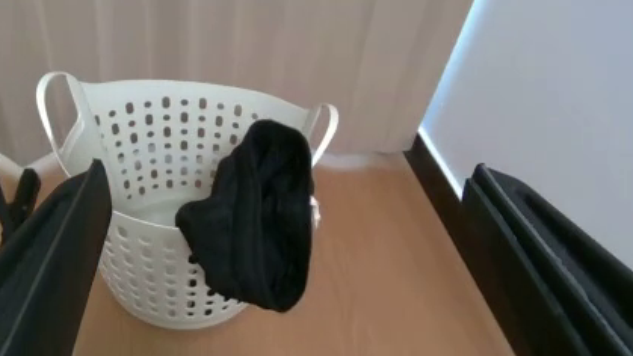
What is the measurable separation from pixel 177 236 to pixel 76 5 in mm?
545

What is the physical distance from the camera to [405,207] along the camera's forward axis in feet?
4.032

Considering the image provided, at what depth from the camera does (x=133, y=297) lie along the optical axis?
0.746 metres

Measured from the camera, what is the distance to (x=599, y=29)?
823 millimetres

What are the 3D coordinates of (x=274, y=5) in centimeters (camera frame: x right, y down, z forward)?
(-8.7, -33.9, 97.2)

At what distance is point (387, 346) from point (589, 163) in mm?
453

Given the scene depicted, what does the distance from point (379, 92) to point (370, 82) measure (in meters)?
0.042

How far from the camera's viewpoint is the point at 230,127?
0.933 metres

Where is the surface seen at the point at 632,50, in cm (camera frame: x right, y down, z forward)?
(44.9, -18.2, 77.2)

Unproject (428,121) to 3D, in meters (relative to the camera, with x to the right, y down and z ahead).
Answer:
(0.279, -0.143, 1.305)

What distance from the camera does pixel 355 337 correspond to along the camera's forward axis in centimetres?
90.2

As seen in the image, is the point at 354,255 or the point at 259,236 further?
the point at 354,255

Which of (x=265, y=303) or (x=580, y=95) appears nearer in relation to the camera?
(x=265, y=303)

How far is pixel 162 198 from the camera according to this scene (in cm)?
99.3

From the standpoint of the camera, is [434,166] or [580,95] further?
[434,166]

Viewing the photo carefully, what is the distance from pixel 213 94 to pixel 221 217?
369 mm

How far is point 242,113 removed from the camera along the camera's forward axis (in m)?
0.912

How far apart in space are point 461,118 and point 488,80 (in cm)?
11.7

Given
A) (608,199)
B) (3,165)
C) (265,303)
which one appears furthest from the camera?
(3,165)

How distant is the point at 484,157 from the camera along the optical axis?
1.091m

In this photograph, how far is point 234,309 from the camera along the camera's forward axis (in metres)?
0.806

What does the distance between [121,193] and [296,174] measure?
454 mm

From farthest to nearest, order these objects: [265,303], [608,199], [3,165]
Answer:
[3,165] > [608,199] > [265,303]
